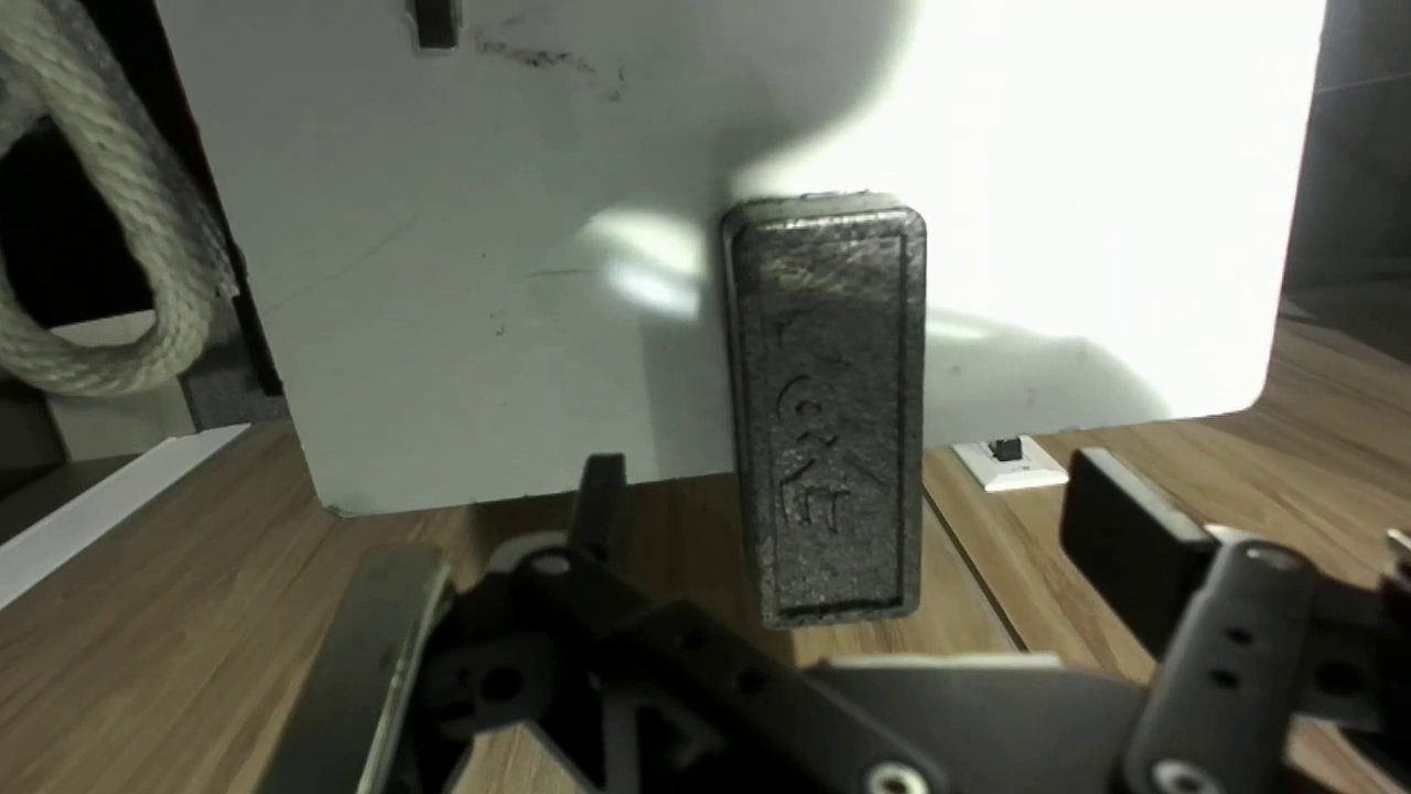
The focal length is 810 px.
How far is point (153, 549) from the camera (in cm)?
87.5
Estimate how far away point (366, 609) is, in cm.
10.1
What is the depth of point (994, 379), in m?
0.245
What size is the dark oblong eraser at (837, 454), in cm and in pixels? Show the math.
Real span ≈ 12.2 cm
Opposite edges: (821, 195), (848, 621)
Apparent span = sqrt((848 - 821)^2 + (621 - 195)^2) = 427 px
